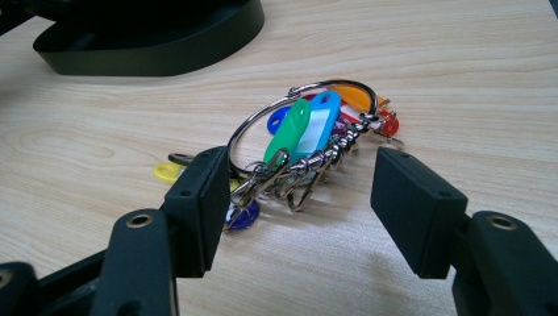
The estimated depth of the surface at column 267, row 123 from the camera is 18 centimeters.
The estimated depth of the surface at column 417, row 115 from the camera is 16 centimeters.
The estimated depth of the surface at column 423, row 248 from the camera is 7 centimeters.
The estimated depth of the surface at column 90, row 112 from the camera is 25 centimeters.
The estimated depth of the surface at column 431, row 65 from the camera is 19 centimeters.
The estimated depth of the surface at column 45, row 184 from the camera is 20 centimeters.
